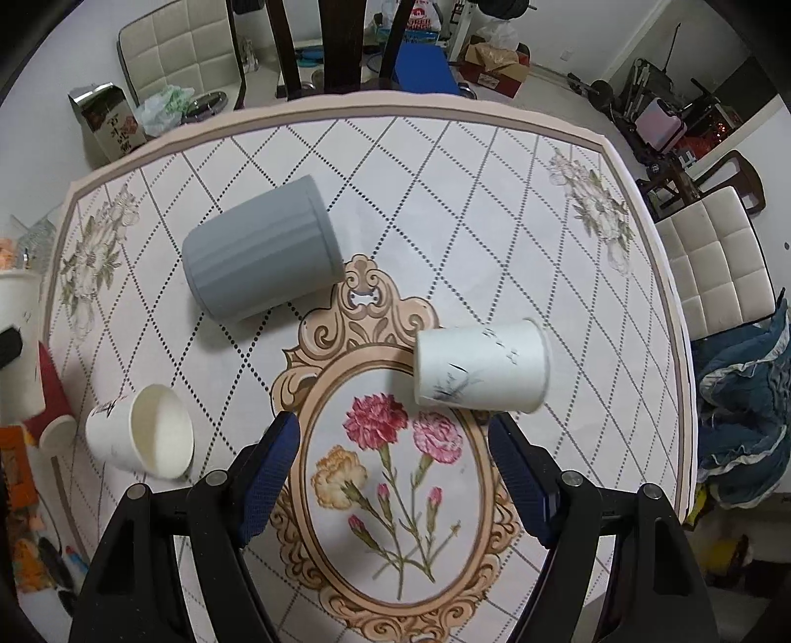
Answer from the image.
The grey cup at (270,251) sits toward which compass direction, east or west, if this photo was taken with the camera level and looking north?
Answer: west
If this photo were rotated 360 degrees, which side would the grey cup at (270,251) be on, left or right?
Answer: left
